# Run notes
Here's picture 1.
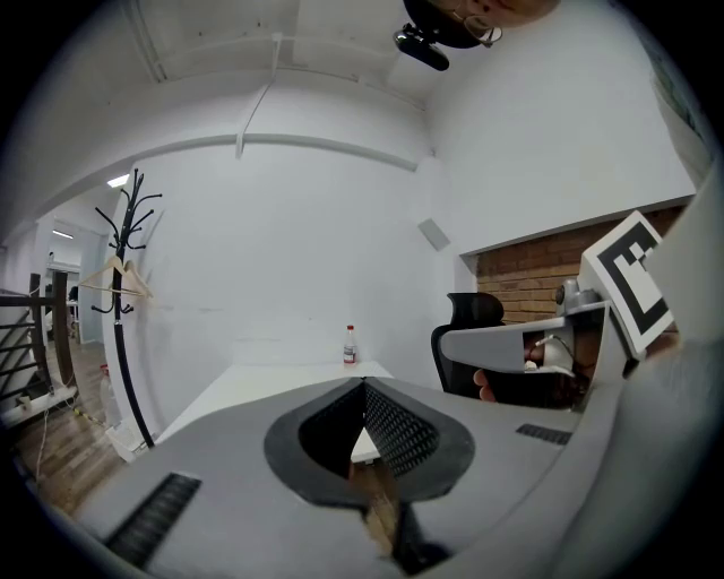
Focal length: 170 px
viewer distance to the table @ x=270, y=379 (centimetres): 67.0
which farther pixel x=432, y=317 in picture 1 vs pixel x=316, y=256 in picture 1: pixel x=432, y=317 in picture 1
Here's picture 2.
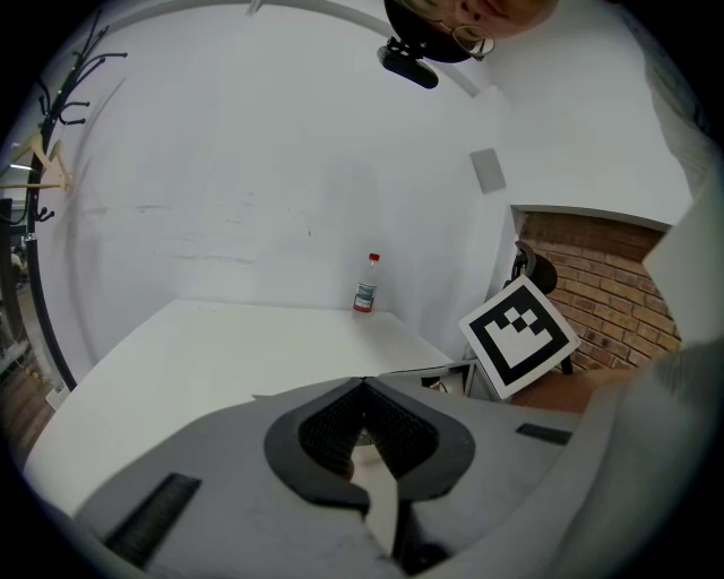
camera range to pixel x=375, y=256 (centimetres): 54.4
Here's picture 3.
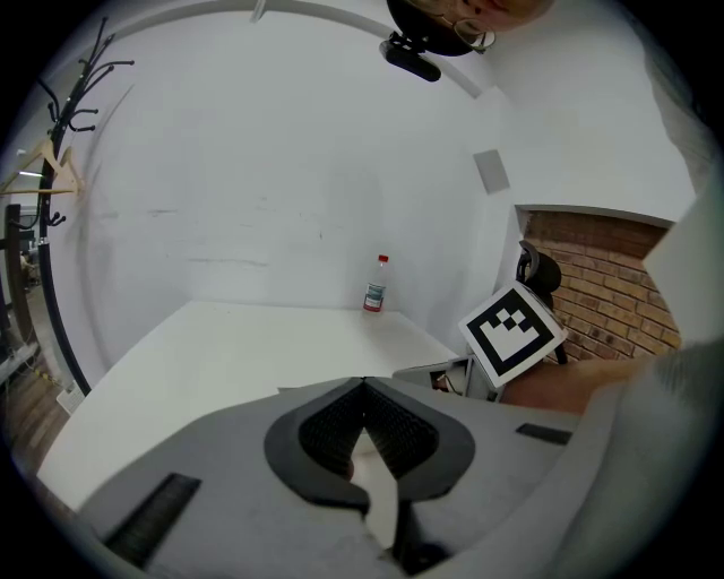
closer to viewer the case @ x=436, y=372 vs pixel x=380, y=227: case @ x=436, y=372
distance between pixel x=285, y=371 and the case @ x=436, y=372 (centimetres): 27.6
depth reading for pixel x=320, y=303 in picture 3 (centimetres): 62.4
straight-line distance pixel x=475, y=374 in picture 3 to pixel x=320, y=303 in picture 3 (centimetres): 56.5
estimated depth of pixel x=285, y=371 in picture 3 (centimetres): 29.6
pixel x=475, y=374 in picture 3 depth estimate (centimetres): 12.1
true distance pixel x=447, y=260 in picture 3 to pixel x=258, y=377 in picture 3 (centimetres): 86.8
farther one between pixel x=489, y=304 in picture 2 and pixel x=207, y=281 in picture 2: pixel x=207, y=281 in picture 2
